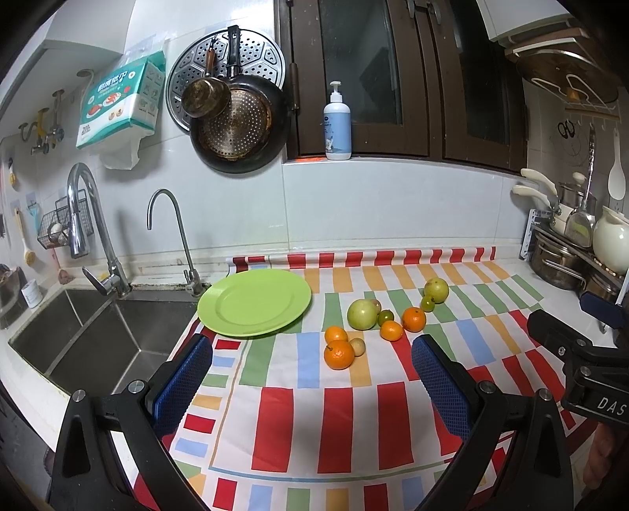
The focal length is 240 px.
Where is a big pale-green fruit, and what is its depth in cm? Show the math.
Location: (361, 313)
Endpoints: (360, 330), (364, 299)
Apparent span = sqrt((364 - 360)^2 + (330 - 299)^2) = 31 px
Actual span ≈ 4.9 cm
Distance = focal length * actual span / apparent span = 240 * 4.9 / 31 = 37.9 cm
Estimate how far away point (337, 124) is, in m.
0.45
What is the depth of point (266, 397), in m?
0.27
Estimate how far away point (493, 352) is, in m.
0.29
